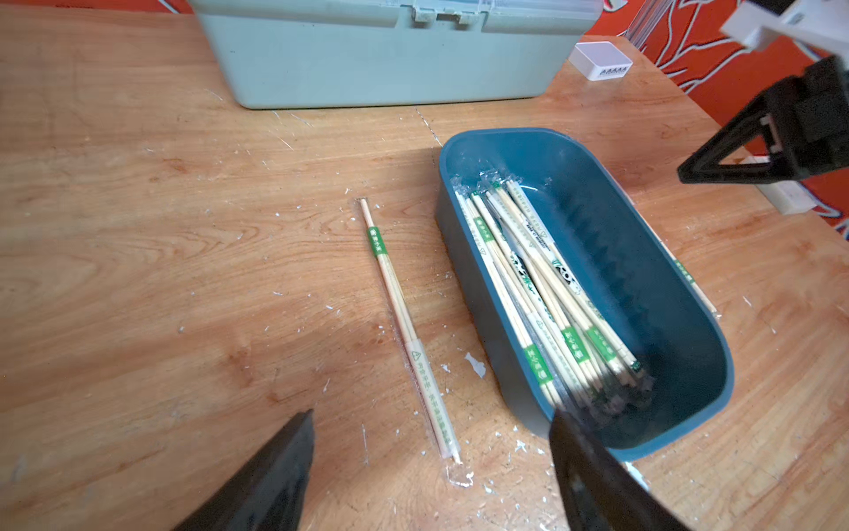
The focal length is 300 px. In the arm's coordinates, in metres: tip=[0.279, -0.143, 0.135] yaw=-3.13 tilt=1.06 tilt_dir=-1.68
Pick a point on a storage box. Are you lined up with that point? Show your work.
Storage box: pixel (299, 52)
Where the gripper would land if lowered straight down: (391, 445)
Error right in the picture ≈ -0.108 m
Error up in the picture ≈ 0.280 m
Picture right, in the arm's axes = (cos(yaw), sin(yaw)) = (cos(-3.13), sin(-3.13)) = (-1.000, -0.012)
Picture up, in the arm's axes = (-sin(yaw), cos(yaw)) = (0.012, -1.000)
Move = error right × picture right + error up × picture up = -0.108 × (-1.000, -0.012) + 0.280 × (0.012, -1.000) = (0.111, -0.279) m
Target = tip + move = (0.279, -0.143) + (0.111, -0.279) = (0.390, -0.422) m
Length of the move = √(0.111² + (-0.279)²) = 0.300 m
Lined up (within 0.02 m)? 0.300 ≥ 0.02, so no
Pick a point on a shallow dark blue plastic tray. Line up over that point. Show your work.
Shallow dark blue plastic tray: pixel (638, 288)
Where the gripper would land if lowered straight down: (391, 445)
Error right in the picture ≈ 0.206 m
Error up in the picture ≈ 0.111 m
Picture right, in the arm's axes = (cos(yaw), sin(yaw)) = (cos(-3.13), sin(-3.13)) = (-1.000, -0.012)
Picture up, in the arm's axes = (-sin(yaw), cos(yaw)) = (0.012, -1.000)
Move = error right × picture right + error up × picture up = 0.206 × (-1.000, -0.012) + 0.111 × (0.012, -1.000) = (-0.205, -0.113) m
Target = tip + move = (0.279, -0.143) + (-0.205, -0.113) = (0.074, -0.256) m
Length of the move = √((-0.205)² + (-0.113)²) = 0.234 m
Lined up to begin with (within 0.02 m)? 0.234 ≥ 0.02, so no
